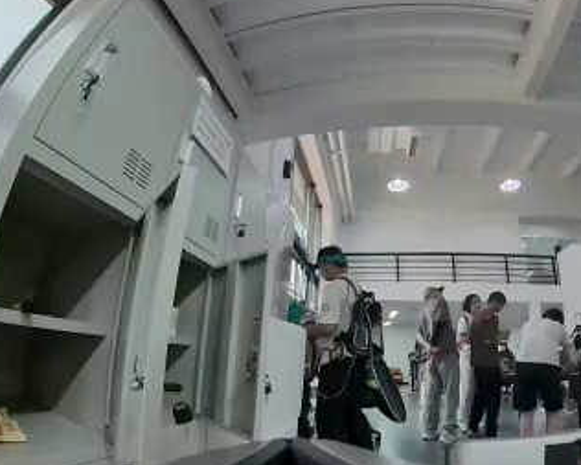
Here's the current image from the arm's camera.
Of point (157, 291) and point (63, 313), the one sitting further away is point (63, 313).
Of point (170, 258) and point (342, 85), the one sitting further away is point (342, 85).
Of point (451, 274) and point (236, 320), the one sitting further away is point (451, 274).
